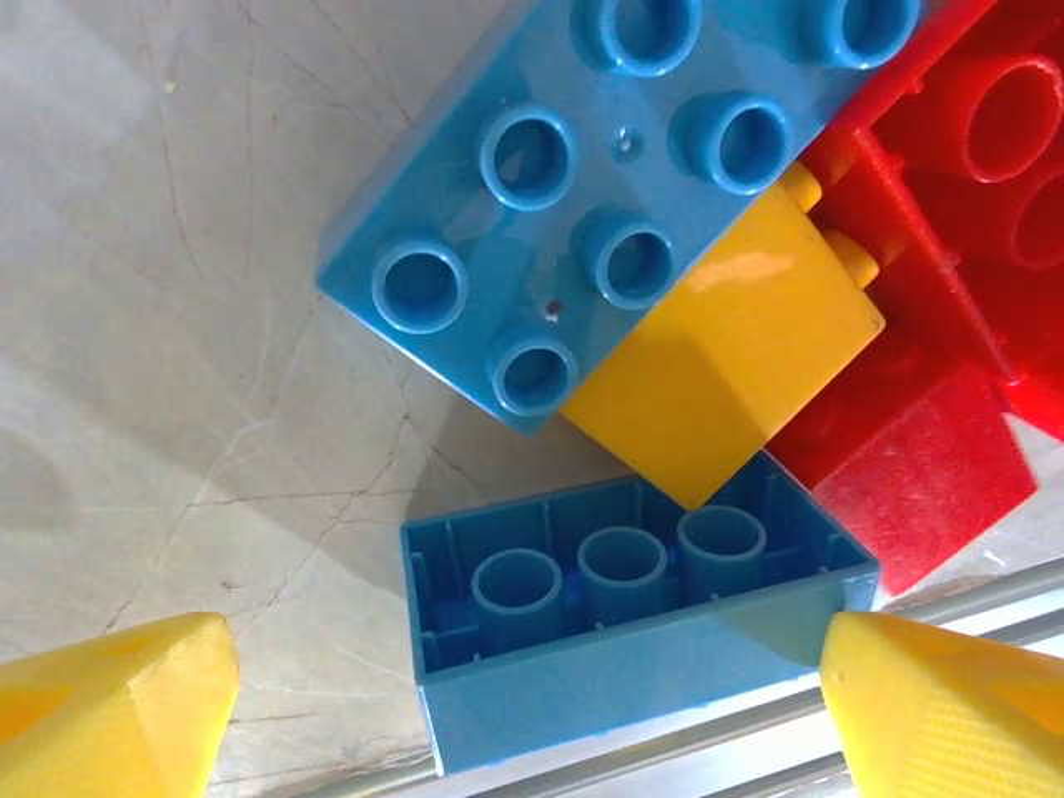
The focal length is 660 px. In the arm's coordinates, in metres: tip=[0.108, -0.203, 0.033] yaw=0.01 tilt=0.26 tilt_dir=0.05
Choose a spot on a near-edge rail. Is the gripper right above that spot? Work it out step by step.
Near-edge rail: at (973, 620)
Where the gripper would land: (528, 648)
Gap right in the image ~ 0.117 m
Gap up in the image ~ -0.043 m (measured parallel to the ground, though from here the point appears above the landing spot)
Image right, in the arm's axes = (cos(yaw), sin(yaw)) = (cos(0.01), sin(0.01)) = (1.000, 0.010)
Image up, in the arm's axes = (-sin(yaw), cos(yaw)) = (-0.010, 1.000)
Move = gap right * image right + gap up * image up = 0.117 * (1.000, 0.010) + (-0.043) * (-0.010, 1.000) = (0.117, -0.042) m
New position = tip + move = (0.108, -0.203) + (0.117, -0.042) = (0.225, -0.245) m
Distance to move = sqrt(0.117**2 + (-0.042)**2) = 0.124 m
Lined up (within 0.02 m)? 0.124 >= 0.02, so no
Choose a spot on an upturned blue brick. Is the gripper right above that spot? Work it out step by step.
Upturned blue brick: at (640, 624)
Where the gripper would land: (528, 648)
Gap right in the image ~ 0.013 m
Gap up in the image ~ 0.010 m
Image right, in the arm's axes = (cos(yaw), sin(yaw)) = (cos(0.01), sin(0.01)) = (1.000, 0.010)
Image up, in the arm's axes = (-sin(yaw), cos(yaw)) = (-0.010, 1.000)
Move = gap right * image right + gap up * image up = 0.013 * (1.000, 0.010) + 0.010 * (-0.010, 1.000) = (0.013, 0.010) m
New position = tip + move = (0.108, -0.203) + (0.013, 0.010) = (0.121, -0.193) m
Distance to move = sqrt(0.013**2 + 0.010**2) = 0.016 m
Lined up (within 0.02 m)? 0.016 < 0.02, so yes
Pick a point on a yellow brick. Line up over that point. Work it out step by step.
Yellow brick: at (724, 349)
Where the gripper would land: (528, 648)
Gap right in the image ~ 0.027 m
Gap up in the image ~ 0.042 m
Image right, in the arm's axes = (cos(yaw), sin(yaw)) = (cos(0.01), sin(0.01)) = (1.000, 0.010)
Image up, in the arm's axes = (-sin(yaw), cos(yaw)) = (-0.010, 1.000)
Move = gap right * image right + gap up * image up = 0.027 * (1.000, 0.010) + 0.042 * (-0.010, 1.000) = (0.027, 0.042) m
New position = tip + move = (0.108, -0.203) + (0.027, 0.042) = (0.135, -0.161) m
Distance to move = sqrt(0.027**2 + 0.042**2) = 0.050 m
Lined up before moving (within 0.02 m)? 0.050 >= 0.02, so no
